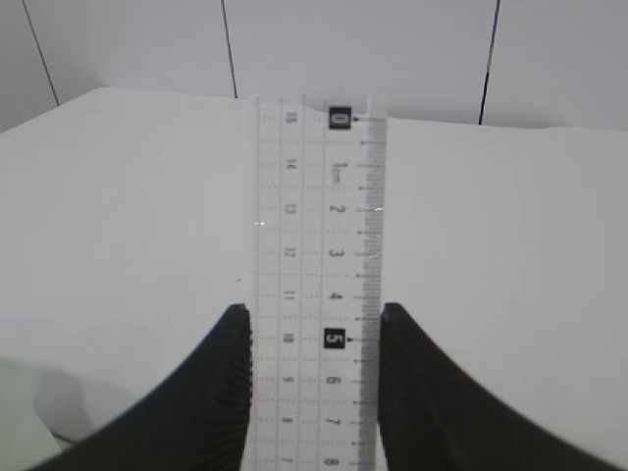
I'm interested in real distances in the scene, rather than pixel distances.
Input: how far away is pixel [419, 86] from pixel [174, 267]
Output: around 43.9cm
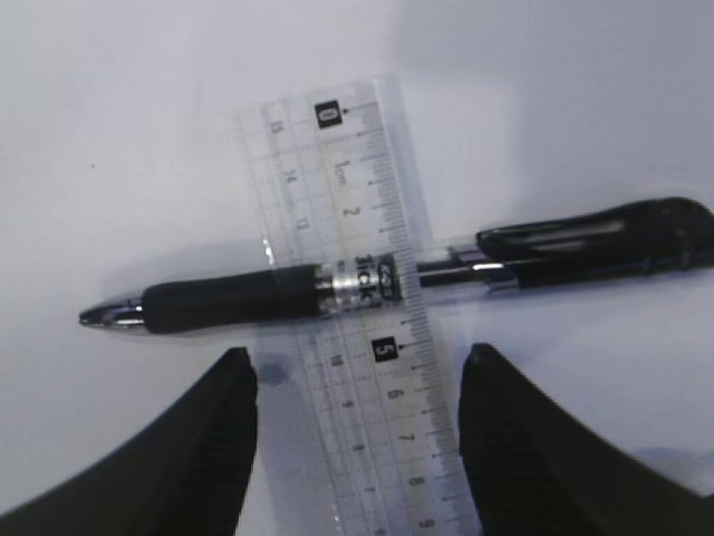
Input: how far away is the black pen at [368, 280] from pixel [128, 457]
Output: around 5.6cm
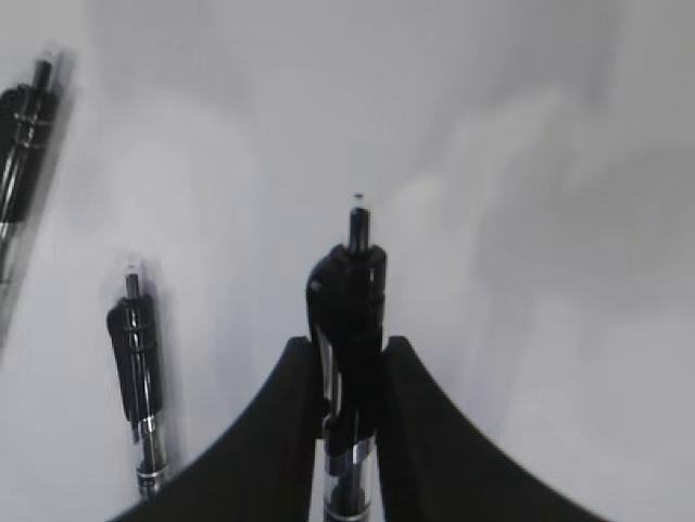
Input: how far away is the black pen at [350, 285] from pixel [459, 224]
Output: around 8.6cm
